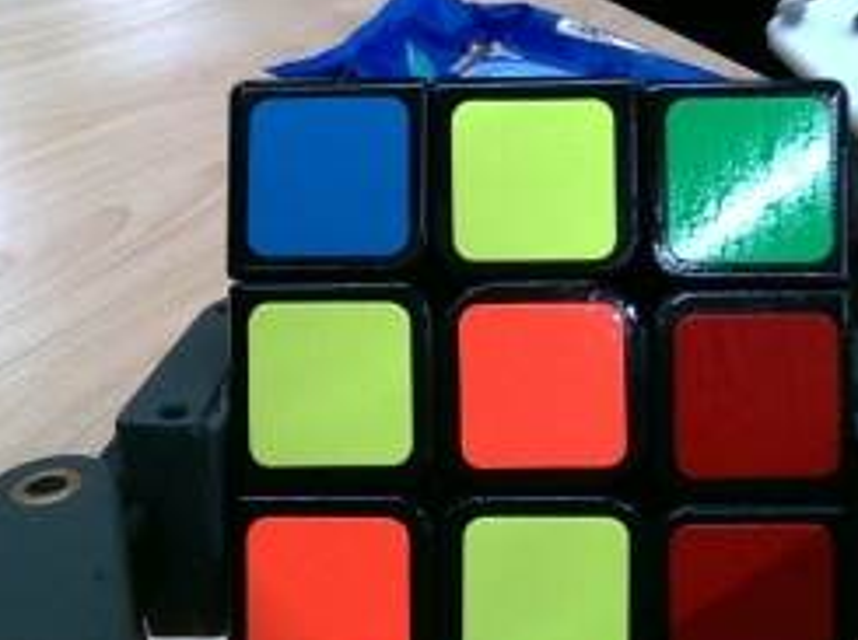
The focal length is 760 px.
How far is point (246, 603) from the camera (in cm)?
7.5
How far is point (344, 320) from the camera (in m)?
0.076
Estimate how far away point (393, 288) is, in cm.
7.6
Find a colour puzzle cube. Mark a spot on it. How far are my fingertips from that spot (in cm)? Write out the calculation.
Where the fingertips would meet: at (499, 372), depth ~ 11.2 cm
Colour puzzle cube: at (541, 477), depth ~ 7.5 cm
Ahead = object depth - fingertip depth = 7.5 - 11.2 = -3.7 cm
Right of the fingertips ~ 0.1 cm
Down from the fingertips ~ 0.8 cm
Total distance = sqrt(ahead**2 + right**2 + down**2) = sqrt((-3.7)**2 + 0.1**2 + 0.8**2) = 3.8 cm
